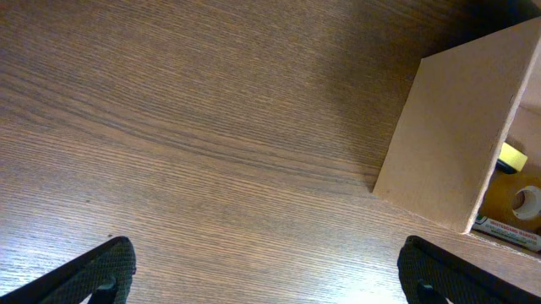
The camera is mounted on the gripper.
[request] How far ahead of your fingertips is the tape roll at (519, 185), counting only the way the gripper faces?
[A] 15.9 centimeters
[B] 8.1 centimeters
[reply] [A]
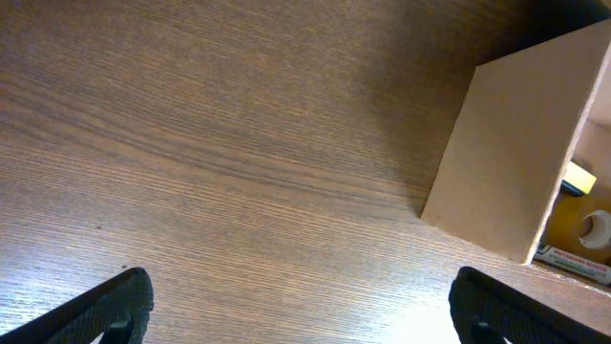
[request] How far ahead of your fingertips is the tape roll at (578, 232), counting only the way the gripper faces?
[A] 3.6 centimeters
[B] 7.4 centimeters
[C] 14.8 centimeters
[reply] [C]
